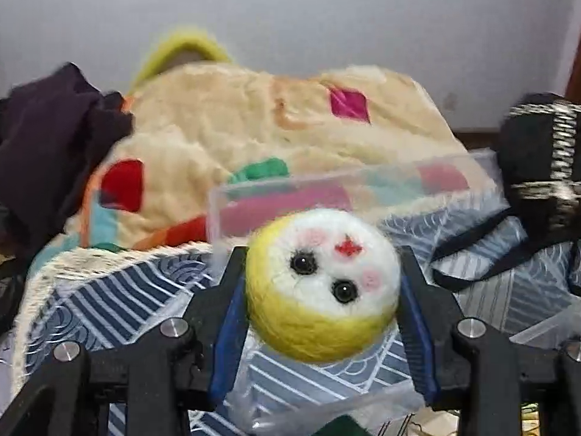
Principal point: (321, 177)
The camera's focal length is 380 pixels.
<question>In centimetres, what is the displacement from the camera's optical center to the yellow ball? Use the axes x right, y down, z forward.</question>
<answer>[-0.1, 2.9, 9.5]</answer>
